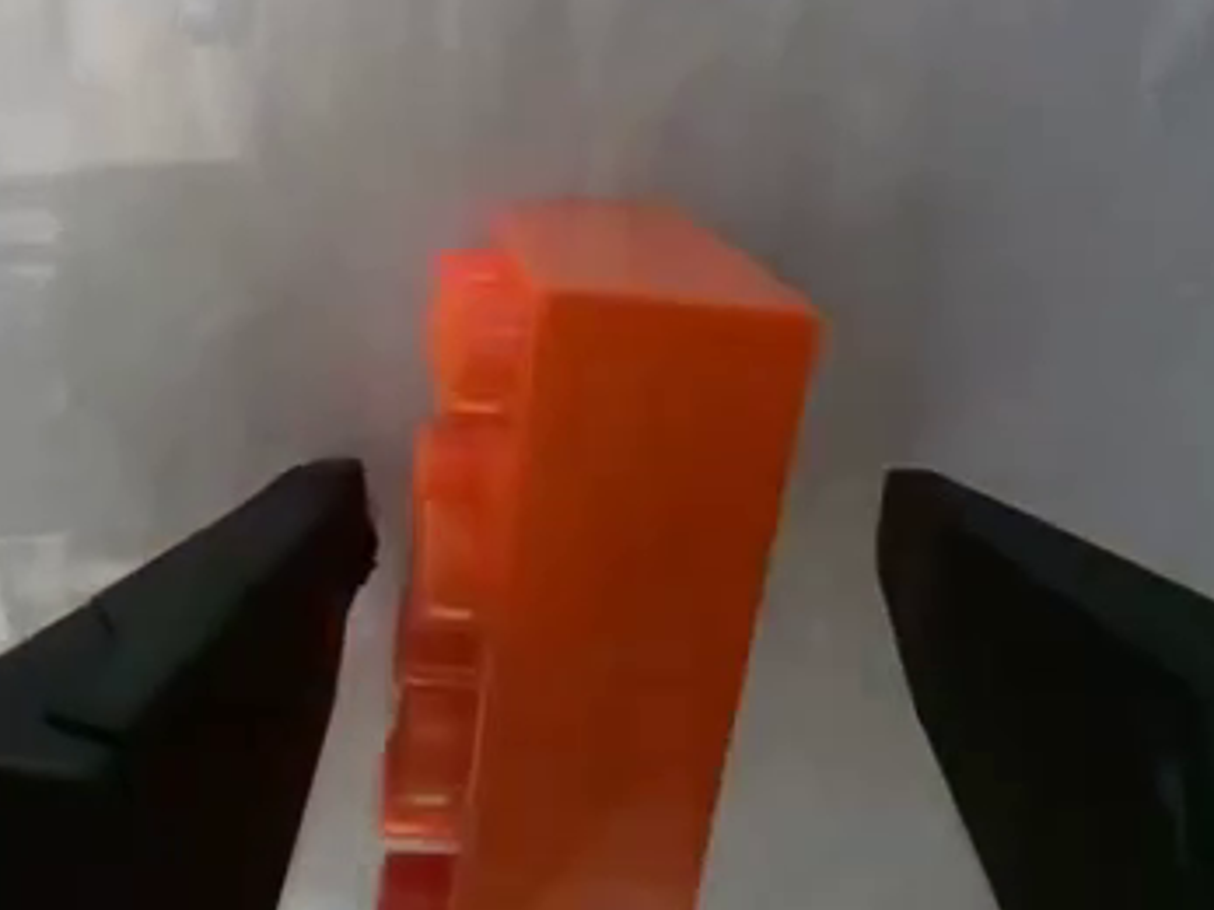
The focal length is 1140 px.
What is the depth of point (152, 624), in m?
0.073
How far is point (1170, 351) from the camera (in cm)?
12.5
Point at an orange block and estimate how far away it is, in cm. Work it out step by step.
Location: (610, 600)
Endpoints: (414, 566), (759, 600)
Apparent size = sqrt((759 - 414)^2 + (600 - 566)^2) = 347 px
Real size: about 2.6 cm
Depth = focal length * real size / apparent size = 1140 * 2.6 / 347 = 8.5 cm
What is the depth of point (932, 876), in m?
0.146
